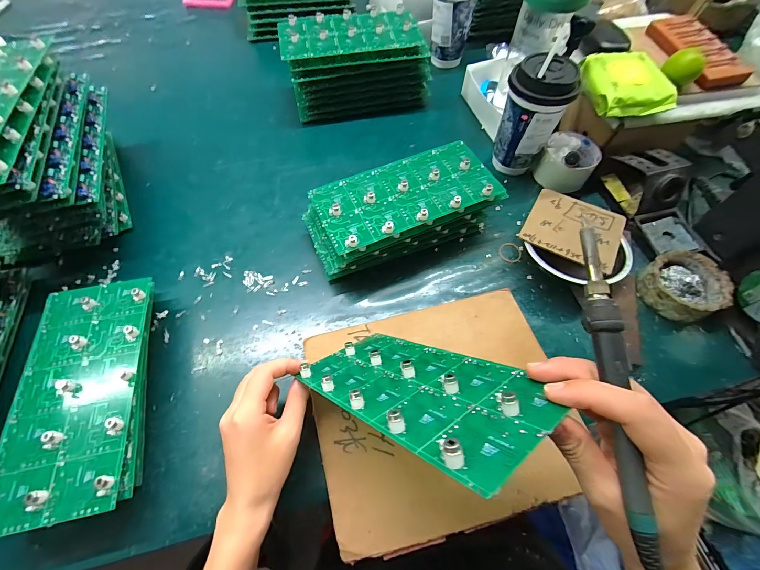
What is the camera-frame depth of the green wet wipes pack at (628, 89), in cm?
44.9
